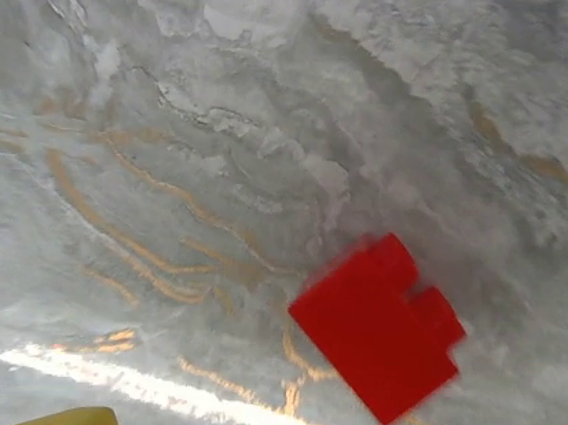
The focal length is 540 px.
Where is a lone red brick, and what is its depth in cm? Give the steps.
Pixel: (377, 329)
Opposite edges: (335, 265), (436, 389)
Span in pixels = √((436 - 335)² + (389 - 265)²) = 160 px
True span ≈ 3.2 cm
Depth = focal length · true span / span in pixels = 540 · 3.2 / 160 = 10.8 cm
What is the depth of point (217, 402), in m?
0.139
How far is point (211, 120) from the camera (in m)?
0.131
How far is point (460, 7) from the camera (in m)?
0.127
